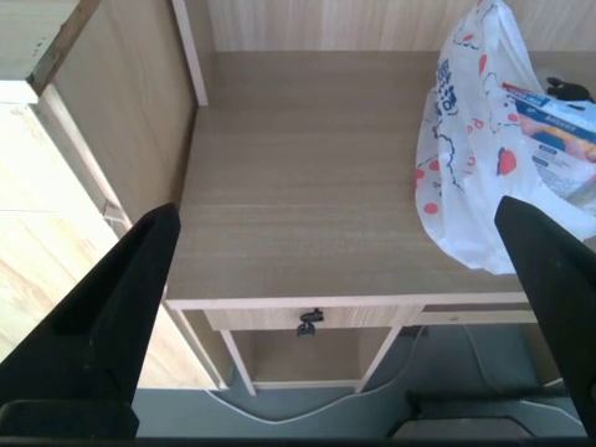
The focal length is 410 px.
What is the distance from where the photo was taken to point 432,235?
48.7 cm

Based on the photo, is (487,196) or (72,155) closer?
(72,155)

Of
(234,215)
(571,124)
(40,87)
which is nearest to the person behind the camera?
(40,87)

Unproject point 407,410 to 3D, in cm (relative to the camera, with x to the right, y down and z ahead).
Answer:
(28.5, 49.0, 106.7)

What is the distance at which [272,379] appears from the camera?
997 millimetres

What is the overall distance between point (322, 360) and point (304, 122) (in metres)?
0.635

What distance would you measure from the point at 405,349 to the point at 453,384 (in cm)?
15.1

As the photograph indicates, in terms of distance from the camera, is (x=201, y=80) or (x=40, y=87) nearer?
(x=40, y=87)

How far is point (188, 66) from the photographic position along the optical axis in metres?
0.615

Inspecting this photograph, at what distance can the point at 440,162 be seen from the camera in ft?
1.665

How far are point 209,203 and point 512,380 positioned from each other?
1008mm

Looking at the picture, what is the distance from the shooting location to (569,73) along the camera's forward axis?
0.720m

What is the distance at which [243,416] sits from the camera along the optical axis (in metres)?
1.052

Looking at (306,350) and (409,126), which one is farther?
(306,350)

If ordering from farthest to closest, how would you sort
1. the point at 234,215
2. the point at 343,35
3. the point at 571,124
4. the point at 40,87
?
the point at 343,35, the point at 234,215, the point at 571,124, the point at 40,87

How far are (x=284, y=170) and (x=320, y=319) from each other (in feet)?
0.684

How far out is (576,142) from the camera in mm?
454

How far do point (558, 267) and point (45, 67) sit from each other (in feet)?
1.088

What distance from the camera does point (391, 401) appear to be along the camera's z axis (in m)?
1.078

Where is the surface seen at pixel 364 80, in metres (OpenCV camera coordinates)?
(0.110, -0.239, 0.696)

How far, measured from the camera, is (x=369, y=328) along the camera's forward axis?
2.900ft

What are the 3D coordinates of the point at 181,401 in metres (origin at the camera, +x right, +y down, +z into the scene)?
(-0.306, 0.467, 1.064)

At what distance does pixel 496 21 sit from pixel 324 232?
0.330m
